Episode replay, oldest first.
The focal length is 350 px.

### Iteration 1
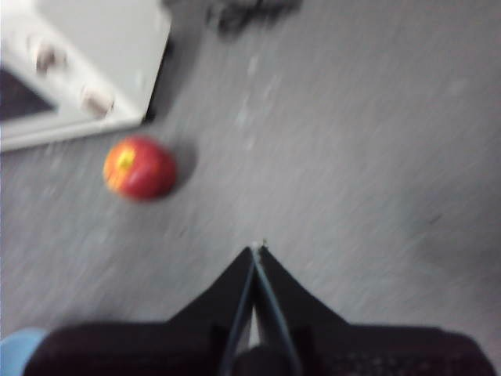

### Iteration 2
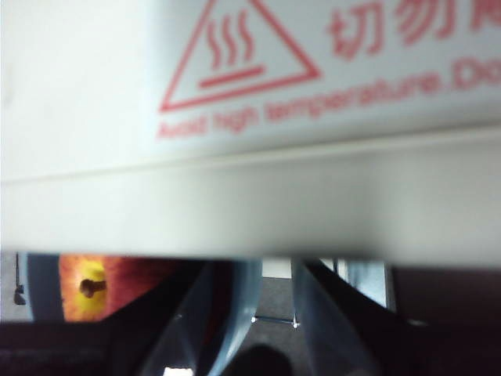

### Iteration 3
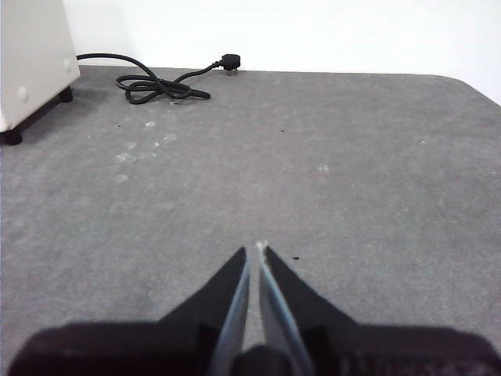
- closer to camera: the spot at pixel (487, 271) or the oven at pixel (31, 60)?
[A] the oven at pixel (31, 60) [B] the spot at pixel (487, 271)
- [B]
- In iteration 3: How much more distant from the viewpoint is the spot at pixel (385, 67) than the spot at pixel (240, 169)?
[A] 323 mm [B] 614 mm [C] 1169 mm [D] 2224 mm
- [A]
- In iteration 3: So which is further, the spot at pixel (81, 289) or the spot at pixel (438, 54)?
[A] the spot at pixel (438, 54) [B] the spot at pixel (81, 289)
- [A]
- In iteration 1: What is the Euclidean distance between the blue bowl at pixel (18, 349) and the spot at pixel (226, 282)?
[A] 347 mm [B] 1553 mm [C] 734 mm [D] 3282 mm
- [A]
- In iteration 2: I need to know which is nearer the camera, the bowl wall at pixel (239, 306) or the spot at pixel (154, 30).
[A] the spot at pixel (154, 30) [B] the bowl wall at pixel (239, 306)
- [A]
